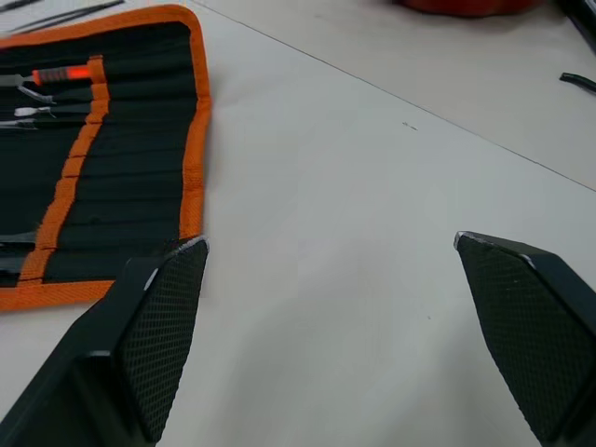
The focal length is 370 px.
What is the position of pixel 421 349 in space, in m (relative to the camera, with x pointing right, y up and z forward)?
(0.043, -0.047, 0.132)

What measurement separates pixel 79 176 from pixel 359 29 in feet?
0.812

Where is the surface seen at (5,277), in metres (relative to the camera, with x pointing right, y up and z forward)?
(-0.132, -0.026, 0.161)

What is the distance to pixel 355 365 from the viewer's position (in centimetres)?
13.2

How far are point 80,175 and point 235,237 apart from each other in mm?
99

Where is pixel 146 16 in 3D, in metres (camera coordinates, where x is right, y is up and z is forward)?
(-0.101, 0.132, 0.235)

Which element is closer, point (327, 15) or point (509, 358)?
point (509, 358)

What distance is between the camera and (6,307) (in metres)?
0.152

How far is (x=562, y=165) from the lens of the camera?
0.200 meters

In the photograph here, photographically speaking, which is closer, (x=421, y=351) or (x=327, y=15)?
(x=421, y=351)

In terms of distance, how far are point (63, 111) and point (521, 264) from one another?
0.267 metres

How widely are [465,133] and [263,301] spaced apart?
158 millimetres

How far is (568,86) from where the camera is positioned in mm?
251

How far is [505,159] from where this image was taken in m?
0.204

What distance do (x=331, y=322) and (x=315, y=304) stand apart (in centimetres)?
1.0

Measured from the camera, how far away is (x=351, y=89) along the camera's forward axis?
251mm

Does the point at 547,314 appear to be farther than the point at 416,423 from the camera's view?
No

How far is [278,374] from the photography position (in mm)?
131

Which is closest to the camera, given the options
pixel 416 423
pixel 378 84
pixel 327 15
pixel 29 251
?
pixel 416 423

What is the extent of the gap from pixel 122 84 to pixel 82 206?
10.1 cm

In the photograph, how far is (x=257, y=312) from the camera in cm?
14.6

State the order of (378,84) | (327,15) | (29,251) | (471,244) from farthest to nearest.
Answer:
(327,15), (378,84), (29,251), (471,244)

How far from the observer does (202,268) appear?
103mm
